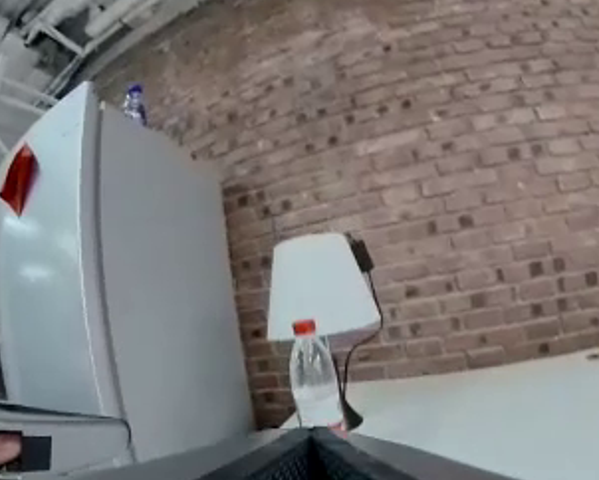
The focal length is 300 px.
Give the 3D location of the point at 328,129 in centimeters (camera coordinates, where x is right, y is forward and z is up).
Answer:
(9.4, 98.9, 37.1)

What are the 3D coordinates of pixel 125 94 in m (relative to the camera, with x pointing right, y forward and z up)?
(-0.909, 1.422, 0.786)

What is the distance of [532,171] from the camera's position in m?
0.747

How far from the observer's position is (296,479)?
8.1 cm

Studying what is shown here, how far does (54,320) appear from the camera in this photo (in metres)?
0.485

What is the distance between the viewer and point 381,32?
3.181ft

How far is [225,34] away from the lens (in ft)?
4.025

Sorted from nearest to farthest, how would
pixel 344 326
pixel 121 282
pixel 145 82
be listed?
pixel 344 326
pixel 121 282
pixel 145 82

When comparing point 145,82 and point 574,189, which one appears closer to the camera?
point 574,189

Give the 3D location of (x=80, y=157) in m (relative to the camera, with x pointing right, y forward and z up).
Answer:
(-0.421, 0.511, 0.169)

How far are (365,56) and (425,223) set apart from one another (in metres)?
0.627

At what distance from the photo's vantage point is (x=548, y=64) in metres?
0.755

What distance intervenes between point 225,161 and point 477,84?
2.982 ft

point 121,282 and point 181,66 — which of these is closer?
point 121,282

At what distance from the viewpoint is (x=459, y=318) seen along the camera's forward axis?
768 mm

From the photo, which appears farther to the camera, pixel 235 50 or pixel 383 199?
pixel 235 50

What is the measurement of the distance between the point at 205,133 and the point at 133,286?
79.2 cm

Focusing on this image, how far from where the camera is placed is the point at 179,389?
0.619 m

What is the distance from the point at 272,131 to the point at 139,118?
44.7cm

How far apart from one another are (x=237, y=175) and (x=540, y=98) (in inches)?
41.54

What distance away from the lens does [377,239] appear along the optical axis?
88.5cm

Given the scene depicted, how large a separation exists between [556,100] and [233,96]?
1143mm

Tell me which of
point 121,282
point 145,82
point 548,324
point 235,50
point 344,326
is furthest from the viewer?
point 145,82
